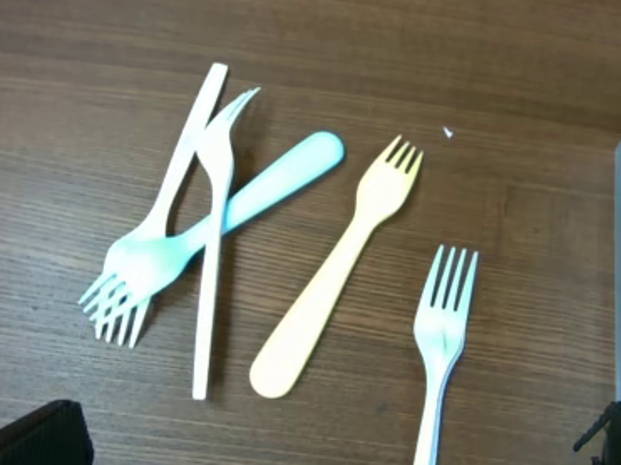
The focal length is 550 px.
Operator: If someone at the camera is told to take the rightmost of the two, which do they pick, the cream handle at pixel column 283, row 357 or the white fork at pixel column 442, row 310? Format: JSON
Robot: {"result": "the white fork"}
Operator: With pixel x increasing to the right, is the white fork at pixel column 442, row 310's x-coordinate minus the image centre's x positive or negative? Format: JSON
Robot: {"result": "positive"}
